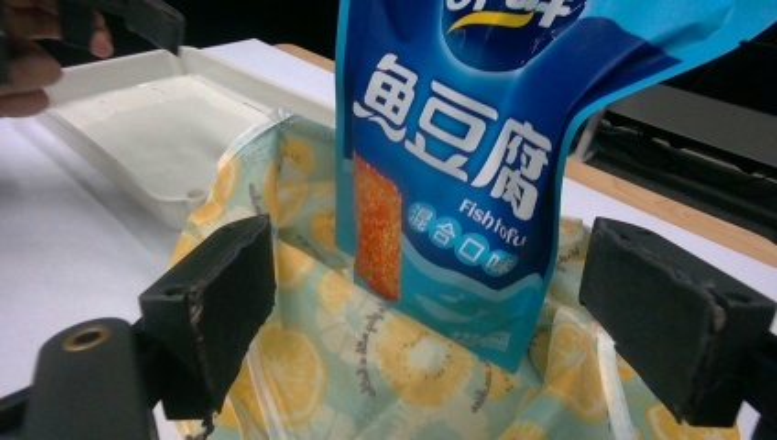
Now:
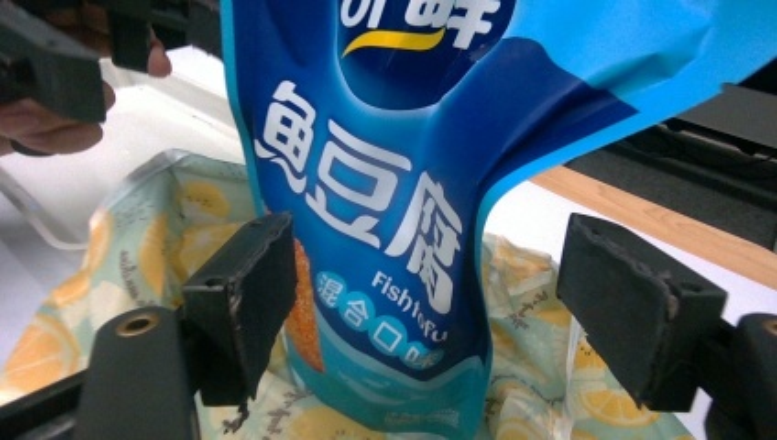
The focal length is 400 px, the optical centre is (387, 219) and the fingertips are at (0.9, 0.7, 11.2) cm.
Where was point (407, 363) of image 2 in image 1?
[487, 270]
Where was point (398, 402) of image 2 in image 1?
[465, 319]
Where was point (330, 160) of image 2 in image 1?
[432, 111]
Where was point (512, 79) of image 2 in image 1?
[591, 43]
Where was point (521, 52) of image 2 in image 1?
[594, 27]
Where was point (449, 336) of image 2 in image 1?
[526, 242]
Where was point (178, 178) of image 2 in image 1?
[285, 134]
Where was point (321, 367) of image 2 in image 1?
[397, 294]
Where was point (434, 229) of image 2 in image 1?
[522, 156]
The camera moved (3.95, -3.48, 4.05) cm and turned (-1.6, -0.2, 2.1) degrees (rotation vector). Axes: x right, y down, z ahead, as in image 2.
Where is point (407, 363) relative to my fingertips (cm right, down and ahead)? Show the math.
Same point in image 1: (487, 270)
Lens distortion: small
Corrected for the turn = (487, 270) rotated by (1.6, 0.2, -2.1) degrees = (490, 255)
Disparity in y = 255 - 363 = -108 px
Pixels from centre = 255 - 219 = 36 px
Depth = (focal length × move down - pixels from centre × move ahead) / disparity = (400 × (-3.48) - 36 × 4.05) / (-108) = (-1392 - 145.8) / (-108) = -1537.8 / (-108) = 14.2 cm
Right of the camera = (x - centre x) × depth / focal length = (407 - 387) × 14.2 / 400 = 0.7 cm
Down from the camera = (y - centre y) × depth / focal length = (363 - 219) × 14.2 / 400 = 5.1 cm
Offset = (right, down, depth) - fingertips = (0.7, 5.1, 14.2) - (0.9, 0.7, 11.2) = (-0.2, 4.4, 3.0) cm
If I closed now, would that point be between the fingertips? no
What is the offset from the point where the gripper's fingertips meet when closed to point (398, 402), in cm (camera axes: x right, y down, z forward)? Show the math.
Same point in image 1: (465, 319)
Lens distortion: small
Corrected for the turn = (465, 319) rotated by (1.6, 0.2, -2.1) degrees = (469, 304)
Disparity in y = 304 - 402 = -98 px
Pixels from centre = 304 - 219 = 85 px
Depth = (focal length × move down - pixels from centre × move ahead) / disparity = (400 × (-3.48) - 85 × 4.05) / (-98) = (-1392 - 344.25) / (-98) = -1736.25 / (-98) = 17.7 cm
Right of the camera = (x - centre x) × depth / focal length = (398 - 387) × 17.7 / 400 = 0.5 cm
Down from the camera = (y - centre y) × depth / focal length = (402 - 219) × 17.7 / 400 = 8.1 cm
Offset = (right, down, depth) - fingertips = (0.5, 8.1, 17.7) - (0.9, 0.7, 11.2) = (-0.4, 7.4, 6.5) cm
If I closed now, would that point be between the fingertips? no
